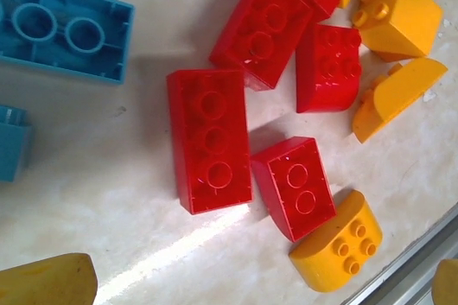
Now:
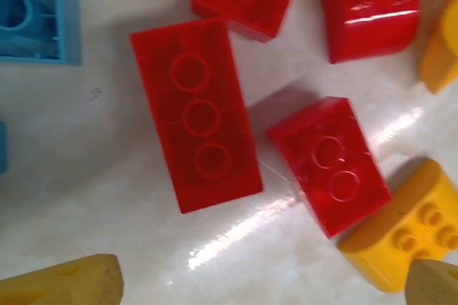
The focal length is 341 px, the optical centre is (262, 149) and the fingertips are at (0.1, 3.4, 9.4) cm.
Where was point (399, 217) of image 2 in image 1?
[337, 230]
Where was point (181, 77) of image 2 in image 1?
[206, 108]
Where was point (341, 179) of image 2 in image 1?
[304, 197]
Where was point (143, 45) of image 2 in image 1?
[184, 80]
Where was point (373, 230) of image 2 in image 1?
[317, 240]
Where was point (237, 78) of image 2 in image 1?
[245, 114]
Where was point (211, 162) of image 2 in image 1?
[216, 175]
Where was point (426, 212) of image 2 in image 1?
[356, 226]
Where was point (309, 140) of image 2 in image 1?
[286, 165]
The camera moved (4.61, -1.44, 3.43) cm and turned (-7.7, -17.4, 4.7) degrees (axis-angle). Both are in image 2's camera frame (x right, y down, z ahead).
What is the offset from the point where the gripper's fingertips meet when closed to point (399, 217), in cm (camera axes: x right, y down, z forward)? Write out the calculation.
Same point in image 1: (337, 230)
Lens distortion: small
Without the rotation = (337, 230) rotated by (7.7, 17.4, -4.7) degrees = (460, 178)
Shift in x = 460 - 399 = 61 px
Pixels from centre = 460 - 262 = 198 px
Depth = (focal length * move right - pixels from centre * move ahead) / shift = (341 * 4.61 - 198 * 3.43) / 61 = (1572.01 - 679.14) / 61 = 892.87 / 61 = 14.6 cm
Right of the camera = (x - centre x) * depth / focal length = (399 - 262) * 14.6 / 341 = 5.9 cm
Down from the camera = (y - centre y) * depth / focal length = (217 - 149) * 14.6 / 341 = 2.9 cm
Offset = (right, down, depth) - fingertips = (5.9, 2.9, 14.6) - (0.1, 3.4, 9.4) = (5.8, -0.5, 5.2) cm
Between the fingers? no
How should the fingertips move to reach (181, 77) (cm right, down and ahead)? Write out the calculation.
Same point in image 1: (206, 108)
Lens distortion: small
Without the rotation = (206, 108) rotated by (7.7, 17.4, -4.7) degrees = (305, 61)
Shift in x = 305 - 181 = 124 px
Pixels from centre = 305 - 262 = 43 px
Depth = (focal length * move right - pixels from centre * move ahead) / shift = (341 * 4.61 - 43 * 3.43) / 124 = (1572.01 - 147.49) / 124 = 1424.52 / 124 = 11.5 cm
Right of the camera = (x - centre x) * depth / focal length = (181 - 262) * 11.5 / 341 = -2.7 cm
Down from the camera = (y - centre y) * depth / focal length = (77 - 149) * 11.5 / 341 = -2.4 cm
Offset = (right, down, depth) - fingertips = (-2.7, -2.4, 11.5) - (0.1, 3.4, 9.4) = (-2.8, -5.8, 2.1) cm
Between the fingers? no
